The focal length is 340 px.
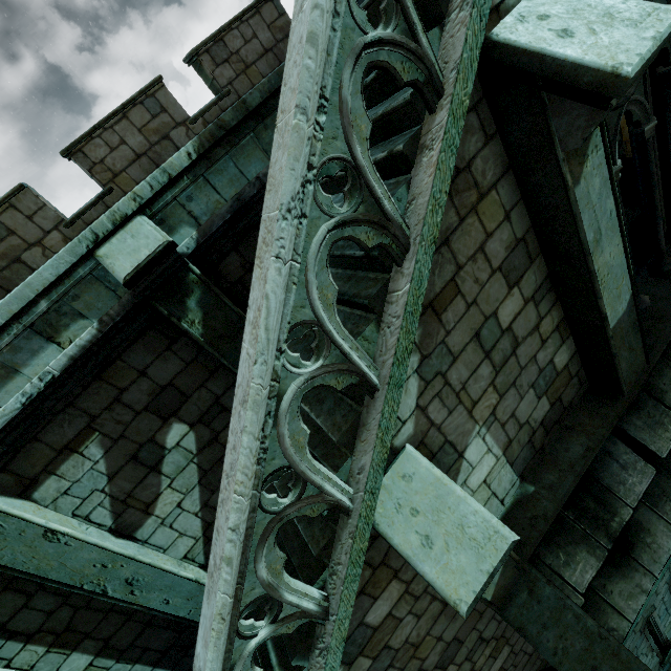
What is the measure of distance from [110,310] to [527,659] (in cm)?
877

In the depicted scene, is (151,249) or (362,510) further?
(151,249)

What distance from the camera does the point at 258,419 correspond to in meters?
2.14

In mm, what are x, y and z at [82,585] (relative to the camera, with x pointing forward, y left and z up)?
(4227, 3190, -3150)

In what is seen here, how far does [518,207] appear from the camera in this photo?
322cm

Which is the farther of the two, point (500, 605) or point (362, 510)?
point (500, 605)

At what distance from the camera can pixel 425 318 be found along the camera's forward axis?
296 cm

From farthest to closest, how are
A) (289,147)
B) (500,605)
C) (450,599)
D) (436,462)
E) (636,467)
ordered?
(636,467), (500,605), (436,462), (450,599), (289,147)

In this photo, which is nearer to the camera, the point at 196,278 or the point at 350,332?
the point at 350,332

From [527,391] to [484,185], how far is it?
249 centimetres

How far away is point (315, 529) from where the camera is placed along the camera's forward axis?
3.19 meters

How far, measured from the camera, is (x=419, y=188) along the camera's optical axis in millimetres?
2531

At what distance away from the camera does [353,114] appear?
2.16 metres

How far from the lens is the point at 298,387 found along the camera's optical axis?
2355 mm

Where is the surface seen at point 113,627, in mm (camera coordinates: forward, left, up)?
(4789, 3165, -4168)

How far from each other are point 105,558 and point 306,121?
5471 millimetres

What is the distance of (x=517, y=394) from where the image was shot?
3.94 m

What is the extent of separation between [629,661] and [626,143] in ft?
34.4

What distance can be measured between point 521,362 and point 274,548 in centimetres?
319

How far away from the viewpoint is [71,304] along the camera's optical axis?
3566 mm

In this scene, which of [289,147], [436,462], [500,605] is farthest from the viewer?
[500,605]

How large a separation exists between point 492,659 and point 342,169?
727cm

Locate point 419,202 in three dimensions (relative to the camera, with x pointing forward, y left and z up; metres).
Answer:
(2.52, -0.63, 1.00)
